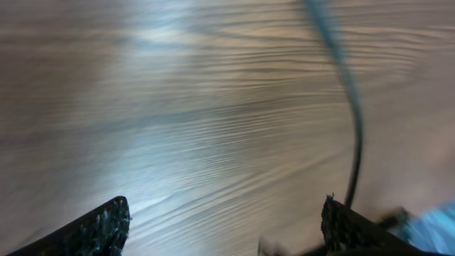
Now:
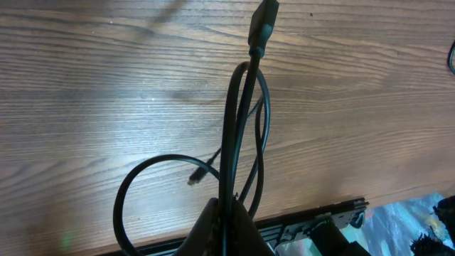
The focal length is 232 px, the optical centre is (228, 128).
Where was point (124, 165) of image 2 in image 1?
hidden
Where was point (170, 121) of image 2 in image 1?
[180, 152]
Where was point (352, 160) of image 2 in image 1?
[388, 166]
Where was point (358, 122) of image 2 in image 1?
[389, 122]
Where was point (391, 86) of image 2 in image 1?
[418, 75]
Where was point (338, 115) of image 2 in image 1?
[367, 117]
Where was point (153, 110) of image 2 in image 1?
[158, 141]
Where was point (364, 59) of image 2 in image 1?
[387, 48]
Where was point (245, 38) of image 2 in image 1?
[258, 37]
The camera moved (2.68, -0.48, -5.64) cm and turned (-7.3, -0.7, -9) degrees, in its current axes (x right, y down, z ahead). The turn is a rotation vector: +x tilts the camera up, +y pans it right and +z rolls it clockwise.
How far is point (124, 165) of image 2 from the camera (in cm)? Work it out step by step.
Match in image 1: hidden, so can't triangulate
Estimated depth ~ 30.6 cm
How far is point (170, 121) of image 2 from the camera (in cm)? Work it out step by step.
Match in image 1: (180, 152)
Lens distortion: small
Corrected for the turn = (180, 152) rotated by (7.3, 0.7, 9) degrees = (182, 115)
Disparity in x = 182 - 170 = 12 px
Pixels from centre = 182 - 228 = -46 px
Depth = (focal length * move right - pixels from centre * move ahead) / disparity = (232 * 2.68 - (-46) * (-5.64)) / 12 = (621.76 - 259.44) / 12 = 362.32 / 12 = 30.2 cm
